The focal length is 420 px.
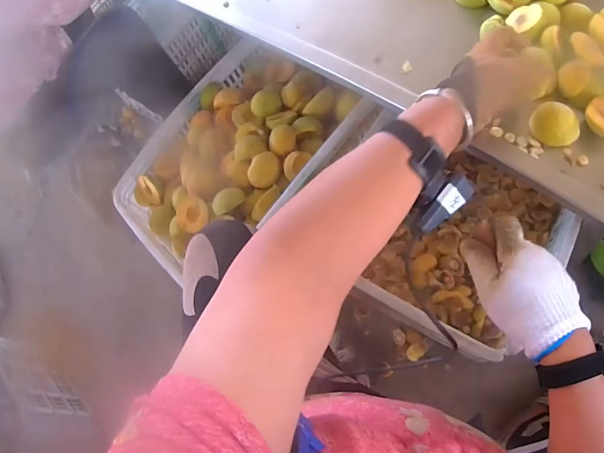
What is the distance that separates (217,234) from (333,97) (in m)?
0.34

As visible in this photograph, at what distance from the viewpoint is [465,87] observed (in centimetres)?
36.9

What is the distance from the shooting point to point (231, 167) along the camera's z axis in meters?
0.73

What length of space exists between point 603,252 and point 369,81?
0.53m

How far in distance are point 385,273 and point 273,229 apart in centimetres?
44.0

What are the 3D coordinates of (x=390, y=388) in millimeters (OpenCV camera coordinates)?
(153, 307, 745)

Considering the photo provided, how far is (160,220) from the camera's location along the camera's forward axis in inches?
30.72

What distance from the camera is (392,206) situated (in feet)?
1.13

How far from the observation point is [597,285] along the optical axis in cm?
64.3

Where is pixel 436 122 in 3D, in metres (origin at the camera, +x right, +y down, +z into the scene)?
(0.117, -0.093, 0.354)

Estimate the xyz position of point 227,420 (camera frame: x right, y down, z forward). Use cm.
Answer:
(-4.4, 9.6, 19.7)

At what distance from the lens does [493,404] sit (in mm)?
692

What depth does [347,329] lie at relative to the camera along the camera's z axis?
0.81 meters

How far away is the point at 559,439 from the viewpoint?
10.85 inches

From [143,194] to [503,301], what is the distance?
70.7 centimetres

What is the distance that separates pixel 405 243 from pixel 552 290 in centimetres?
42.5

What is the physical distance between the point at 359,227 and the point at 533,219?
0.52m

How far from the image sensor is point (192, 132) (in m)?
0.81
